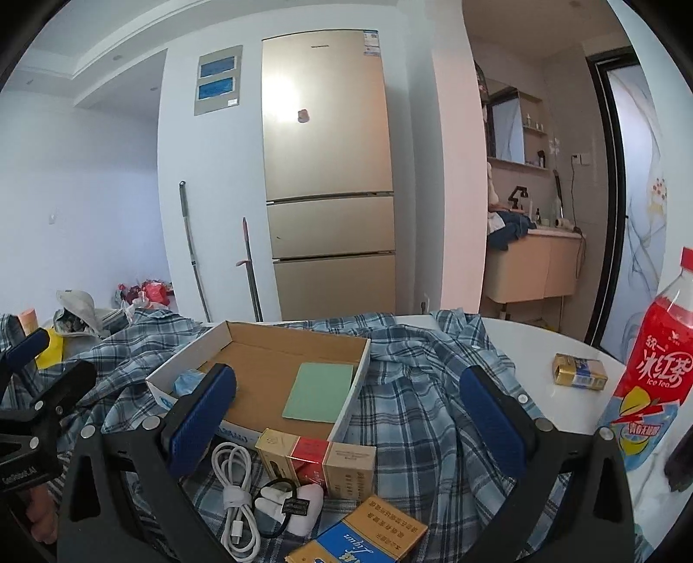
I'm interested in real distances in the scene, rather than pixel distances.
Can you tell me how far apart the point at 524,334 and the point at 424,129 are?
1240 mm

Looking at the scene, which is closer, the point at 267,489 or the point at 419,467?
the point at 267,489

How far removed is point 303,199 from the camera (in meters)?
1.024

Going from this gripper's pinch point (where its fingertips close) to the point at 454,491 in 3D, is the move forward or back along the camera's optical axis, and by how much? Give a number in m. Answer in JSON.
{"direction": "forward", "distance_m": 0.022}

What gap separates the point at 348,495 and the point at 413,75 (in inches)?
69.91

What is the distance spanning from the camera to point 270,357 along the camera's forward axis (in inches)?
14.76

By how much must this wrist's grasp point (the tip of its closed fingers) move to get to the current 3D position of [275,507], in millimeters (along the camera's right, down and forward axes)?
(-53, 126, 14)

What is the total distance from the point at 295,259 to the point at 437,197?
2.425 ft

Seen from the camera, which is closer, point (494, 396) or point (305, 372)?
point (494, 396)

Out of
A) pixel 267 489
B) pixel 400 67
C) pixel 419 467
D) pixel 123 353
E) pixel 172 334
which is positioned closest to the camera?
pixel 267 489

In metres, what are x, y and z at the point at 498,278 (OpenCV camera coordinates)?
(0.820, -0.057, 1.257)

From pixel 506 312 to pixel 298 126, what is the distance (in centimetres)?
180.4

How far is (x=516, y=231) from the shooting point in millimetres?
1102

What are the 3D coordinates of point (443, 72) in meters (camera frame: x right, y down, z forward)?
(0.468, -1.039, 0.891)

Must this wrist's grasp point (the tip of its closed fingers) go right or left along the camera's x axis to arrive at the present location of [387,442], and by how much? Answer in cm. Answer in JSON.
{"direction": "right", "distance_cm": 4.0}

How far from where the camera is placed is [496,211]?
1.179 m

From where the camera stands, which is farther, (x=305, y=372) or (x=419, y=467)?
(x=305, y=372)

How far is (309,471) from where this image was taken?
6.32 inches

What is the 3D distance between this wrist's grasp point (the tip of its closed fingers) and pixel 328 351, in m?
0.241

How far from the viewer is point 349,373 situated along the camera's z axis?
32.0cm

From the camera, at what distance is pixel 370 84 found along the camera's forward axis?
2.828 feet

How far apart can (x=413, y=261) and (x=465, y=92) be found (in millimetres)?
1092

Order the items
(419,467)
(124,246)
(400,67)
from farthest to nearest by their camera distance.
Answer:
(124,246) > (400,67) > (419,467)

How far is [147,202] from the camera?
8.470 feet

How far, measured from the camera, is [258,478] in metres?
0.184

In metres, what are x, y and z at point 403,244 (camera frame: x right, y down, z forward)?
(0.368, -0.282, 1.648)

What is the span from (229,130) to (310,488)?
5.816ft
